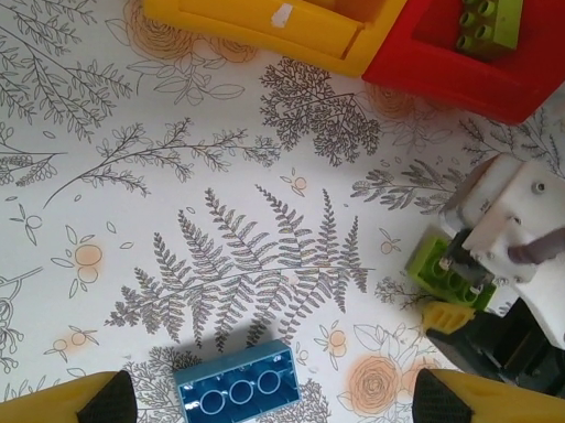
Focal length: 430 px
distance from the blue brick at (236,390) to the spot at pixel (247,39): 18 cm.
distance from the spot at pixel (473,180) to the spot at pixel (46,362): 23 cm.
distance from the spot at pixel (485,262) to the spot at pixel (71,238): 20 cm.
distance from the spot at pixel (404,412) to the spot at pixel (400,208): 14 cm.
the blue brick at (236,390) distance from lens: 22 cm.
additional distance the spot at pixel (404,412) beyond the spot at pixel (473,180): 8 cm.
